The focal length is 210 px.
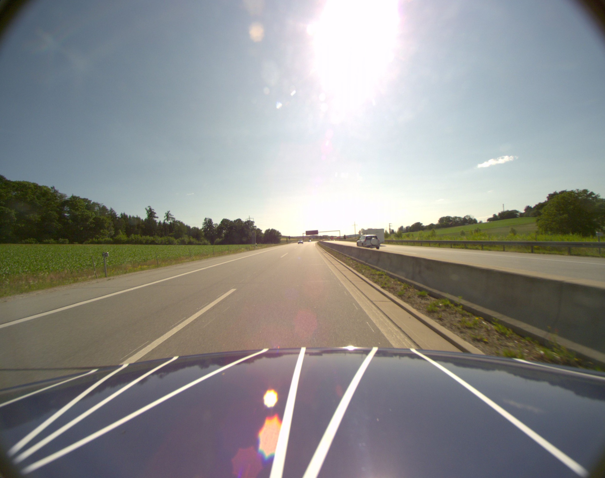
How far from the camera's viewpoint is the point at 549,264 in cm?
972

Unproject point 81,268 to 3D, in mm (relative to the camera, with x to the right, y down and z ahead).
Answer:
(-25179, 3118, 24120)

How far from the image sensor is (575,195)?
7018cm

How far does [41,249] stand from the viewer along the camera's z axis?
1963 inches

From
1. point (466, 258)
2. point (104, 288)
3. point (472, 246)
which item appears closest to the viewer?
point (104, 288)

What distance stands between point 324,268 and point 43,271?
97.8 ft

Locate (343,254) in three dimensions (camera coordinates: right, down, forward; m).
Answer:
(3.31, 1.12, 17.53)

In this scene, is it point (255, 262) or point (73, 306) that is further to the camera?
point (255, 262)

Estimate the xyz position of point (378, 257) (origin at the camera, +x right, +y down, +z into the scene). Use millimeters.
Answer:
(3277, 684, 9250)

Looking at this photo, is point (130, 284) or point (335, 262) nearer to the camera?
point (130, 284)

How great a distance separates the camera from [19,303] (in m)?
6.46

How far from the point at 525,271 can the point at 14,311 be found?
16333mm

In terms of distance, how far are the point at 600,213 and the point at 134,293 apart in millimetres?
114435

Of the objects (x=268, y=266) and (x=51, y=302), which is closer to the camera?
(x=51, y=302)

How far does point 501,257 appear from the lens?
42.4 ft

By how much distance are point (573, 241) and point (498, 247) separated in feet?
15.3

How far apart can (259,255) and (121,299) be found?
15741 mm

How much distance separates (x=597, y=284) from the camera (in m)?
5.86

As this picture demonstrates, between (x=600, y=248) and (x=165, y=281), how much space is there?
2136 centimetres

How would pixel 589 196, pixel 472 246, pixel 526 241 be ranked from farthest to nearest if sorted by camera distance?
pixel 589 196
pixel 472 246
pixel 526 241

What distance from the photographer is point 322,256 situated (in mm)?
19412

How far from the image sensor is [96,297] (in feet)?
22.3

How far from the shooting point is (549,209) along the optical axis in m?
75.3
